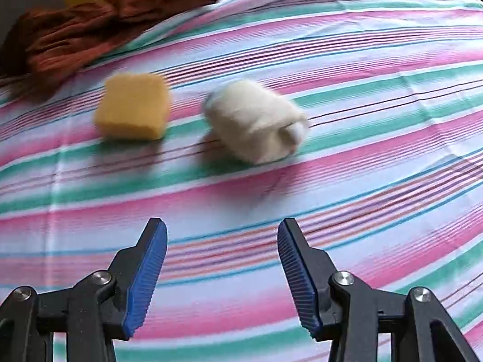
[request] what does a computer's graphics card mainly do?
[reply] it renders images and video so they can be shown on a screen.
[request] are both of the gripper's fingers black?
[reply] yes, both are black
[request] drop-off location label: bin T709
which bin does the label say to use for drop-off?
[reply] bin T709
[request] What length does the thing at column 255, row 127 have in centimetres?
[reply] roughly 7.8 cm
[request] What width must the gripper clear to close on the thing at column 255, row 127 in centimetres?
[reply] roughly 5.6 cm
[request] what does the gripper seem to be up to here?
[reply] it looks like it's moving over a striped cloth toward a couple of small objects, maybe to pick one up.
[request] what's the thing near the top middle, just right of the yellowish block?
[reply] it's a blurry, rounded off-white object that's hard to identify.
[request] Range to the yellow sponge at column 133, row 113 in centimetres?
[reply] roughly 21.7 cm
